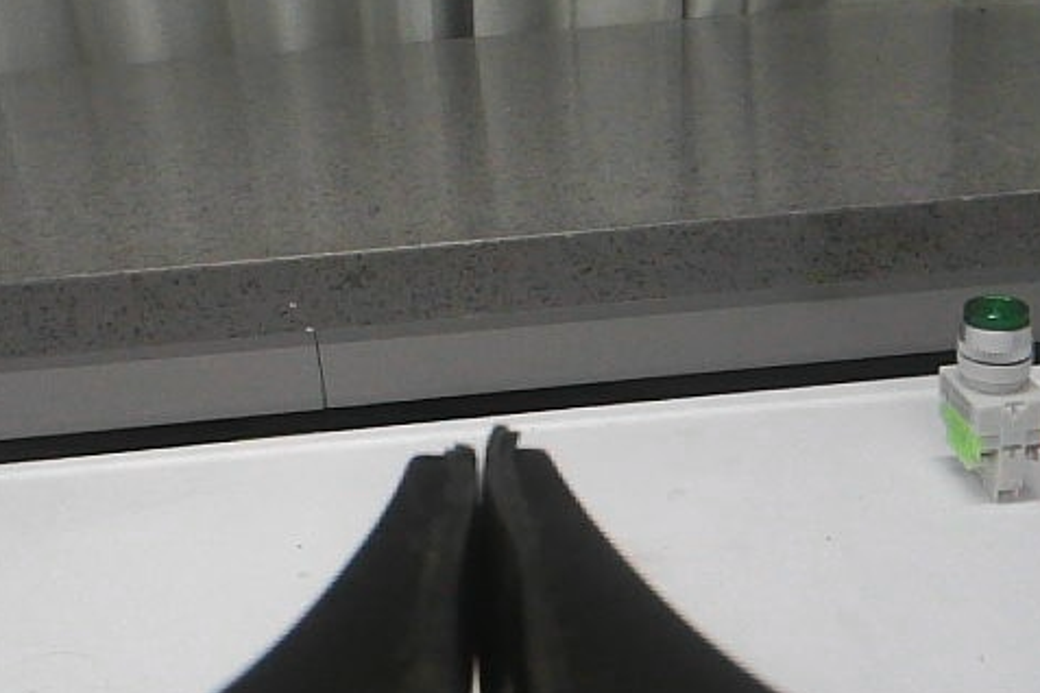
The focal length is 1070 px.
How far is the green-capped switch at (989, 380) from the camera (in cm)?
44.2
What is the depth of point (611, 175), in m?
0.59
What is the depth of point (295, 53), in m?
1.08
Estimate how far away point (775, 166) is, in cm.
58.5
